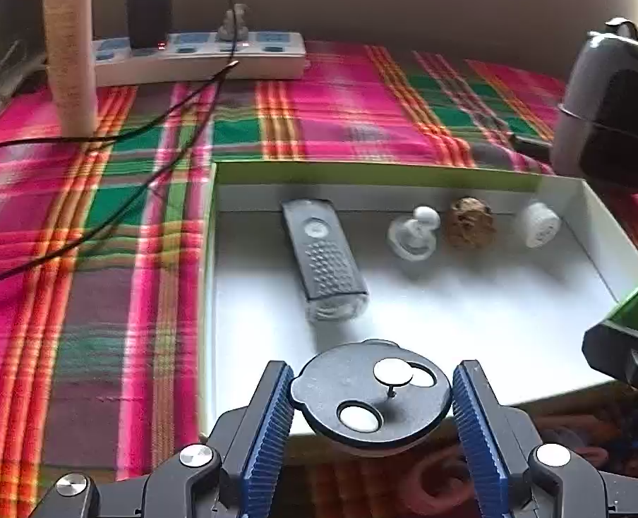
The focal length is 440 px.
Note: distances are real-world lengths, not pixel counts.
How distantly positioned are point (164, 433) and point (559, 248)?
252 mm

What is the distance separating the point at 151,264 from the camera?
0.214m

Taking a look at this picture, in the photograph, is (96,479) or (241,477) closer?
(241,477)

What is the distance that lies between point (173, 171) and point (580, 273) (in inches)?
10.58

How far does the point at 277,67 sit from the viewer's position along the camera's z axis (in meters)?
0.371

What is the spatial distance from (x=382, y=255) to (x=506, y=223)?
9.4cm

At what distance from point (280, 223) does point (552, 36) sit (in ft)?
1.951

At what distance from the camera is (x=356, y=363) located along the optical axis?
4.61 inches

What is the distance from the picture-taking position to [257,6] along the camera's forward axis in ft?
1.630

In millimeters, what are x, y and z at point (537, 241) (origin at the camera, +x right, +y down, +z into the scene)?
(134, -11, 245)

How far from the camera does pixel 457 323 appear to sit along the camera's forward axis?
0.206 meters

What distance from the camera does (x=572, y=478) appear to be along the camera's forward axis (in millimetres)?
63

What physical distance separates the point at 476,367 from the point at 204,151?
0.240 metres

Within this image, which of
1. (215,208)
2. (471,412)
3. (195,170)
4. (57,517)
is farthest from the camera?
(195,170)

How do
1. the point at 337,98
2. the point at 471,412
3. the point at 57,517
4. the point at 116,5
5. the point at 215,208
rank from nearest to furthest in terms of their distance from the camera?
the point at 57,517, the point at 471,412, the point at 215,208, the point at 337,98, the point at 116,5

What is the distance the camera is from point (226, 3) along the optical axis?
487mm

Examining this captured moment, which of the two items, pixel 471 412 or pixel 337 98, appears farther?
pixel 337 98

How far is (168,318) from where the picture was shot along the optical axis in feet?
0.635

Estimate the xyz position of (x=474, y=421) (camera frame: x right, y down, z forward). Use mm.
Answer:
(34, 37, 89)

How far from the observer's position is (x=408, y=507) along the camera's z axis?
14.2 cm

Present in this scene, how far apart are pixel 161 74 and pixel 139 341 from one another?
274mm

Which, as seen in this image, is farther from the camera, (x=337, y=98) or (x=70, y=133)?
(x=337, y=98)

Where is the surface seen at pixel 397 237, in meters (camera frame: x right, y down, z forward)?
(0.041, -0.011, 0.224)
